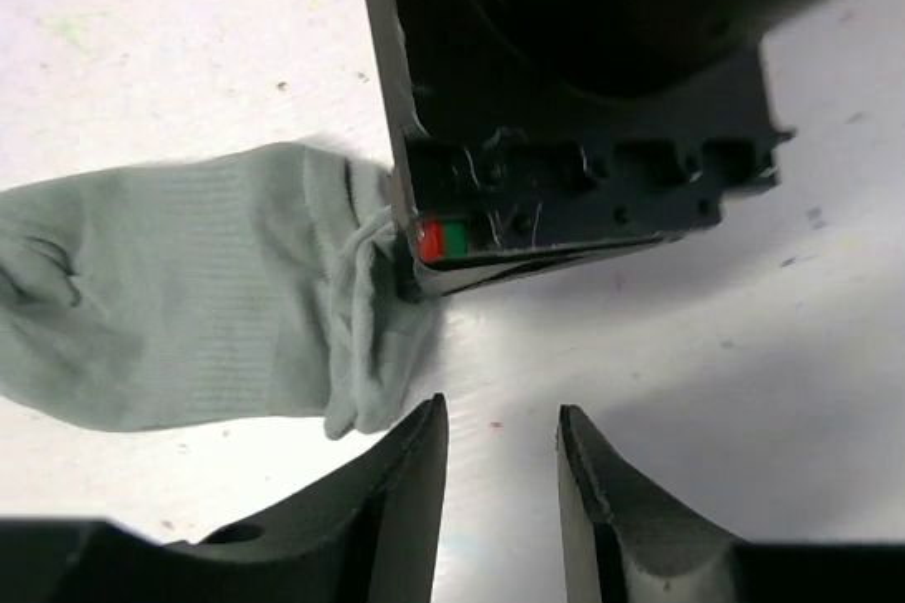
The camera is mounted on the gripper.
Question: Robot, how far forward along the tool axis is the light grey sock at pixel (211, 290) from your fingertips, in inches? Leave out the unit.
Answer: 2.3

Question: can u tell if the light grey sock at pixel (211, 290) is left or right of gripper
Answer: left

